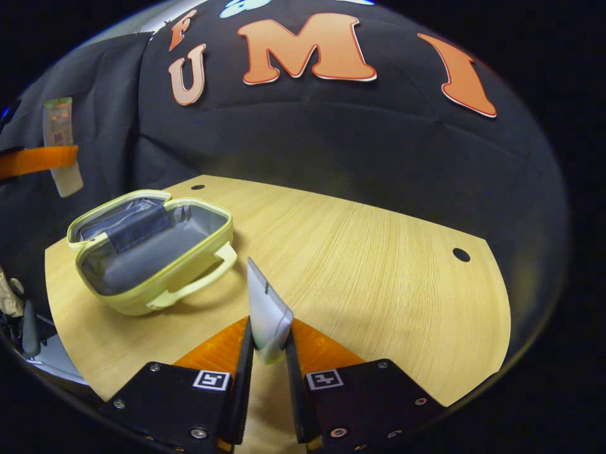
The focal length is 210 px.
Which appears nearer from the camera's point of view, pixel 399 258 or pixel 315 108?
pixel 399 258

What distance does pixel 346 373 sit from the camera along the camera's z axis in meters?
0.065

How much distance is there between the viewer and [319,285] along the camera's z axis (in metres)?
0.313

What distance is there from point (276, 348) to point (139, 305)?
224 mm

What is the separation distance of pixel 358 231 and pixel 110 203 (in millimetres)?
678

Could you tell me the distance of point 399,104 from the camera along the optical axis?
0.348 m

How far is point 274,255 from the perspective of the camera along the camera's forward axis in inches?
14.52

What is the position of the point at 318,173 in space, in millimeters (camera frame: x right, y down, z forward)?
(49, -177, 576)

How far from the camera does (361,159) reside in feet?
1.611

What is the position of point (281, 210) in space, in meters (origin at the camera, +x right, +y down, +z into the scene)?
(-0.056, -0.049, 0.524)

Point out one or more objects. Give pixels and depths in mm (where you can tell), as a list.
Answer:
- wooden table [365, 252]: 390 mm
- smaller pale tube [266, 309]

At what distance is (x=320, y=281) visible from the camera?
0.320m

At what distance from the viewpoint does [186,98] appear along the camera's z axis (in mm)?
535

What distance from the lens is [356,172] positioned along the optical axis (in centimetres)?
52.4

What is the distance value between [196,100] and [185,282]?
2.335 ft

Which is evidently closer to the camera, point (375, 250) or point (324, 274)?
point (324, 274)

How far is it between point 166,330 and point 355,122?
1.973ft
